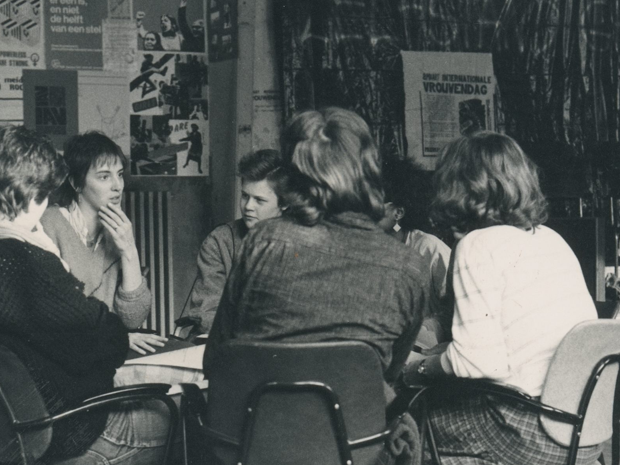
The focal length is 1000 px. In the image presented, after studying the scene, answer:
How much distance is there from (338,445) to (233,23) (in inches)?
166

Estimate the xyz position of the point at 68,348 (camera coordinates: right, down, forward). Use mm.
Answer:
(-531, 255, 2176)

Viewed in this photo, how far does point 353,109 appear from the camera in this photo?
18.8 ft

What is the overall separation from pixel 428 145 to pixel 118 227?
3.48 meters

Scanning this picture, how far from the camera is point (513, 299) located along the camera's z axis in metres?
2.27

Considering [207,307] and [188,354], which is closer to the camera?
[188,354]

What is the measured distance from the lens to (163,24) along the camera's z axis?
19.9ft

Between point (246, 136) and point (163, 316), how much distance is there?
4.47ft

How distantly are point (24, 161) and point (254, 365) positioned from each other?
912mm

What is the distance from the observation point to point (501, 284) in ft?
7.43

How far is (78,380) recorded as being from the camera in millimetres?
2215

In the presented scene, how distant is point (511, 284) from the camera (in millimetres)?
2271

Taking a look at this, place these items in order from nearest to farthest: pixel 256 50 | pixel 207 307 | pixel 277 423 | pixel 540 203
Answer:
pixel 277 423 < pixel 540 203 < pixel 207 307 < pixel 256 50

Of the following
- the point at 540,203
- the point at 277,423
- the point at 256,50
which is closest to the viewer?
the point at 277,423

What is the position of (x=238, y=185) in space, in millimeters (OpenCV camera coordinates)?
(-406, -265, 5710)

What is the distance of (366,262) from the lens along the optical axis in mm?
2018

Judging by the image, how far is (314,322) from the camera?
1977 mm

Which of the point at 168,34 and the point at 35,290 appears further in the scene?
the point at 168,34

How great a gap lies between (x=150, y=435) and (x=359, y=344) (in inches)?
27.6

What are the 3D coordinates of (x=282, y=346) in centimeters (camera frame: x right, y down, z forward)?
(-5, 21, 181)

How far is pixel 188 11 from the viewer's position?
6.11 meters

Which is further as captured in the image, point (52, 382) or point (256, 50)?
point (256, 50)

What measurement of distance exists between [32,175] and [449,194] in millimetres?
1020
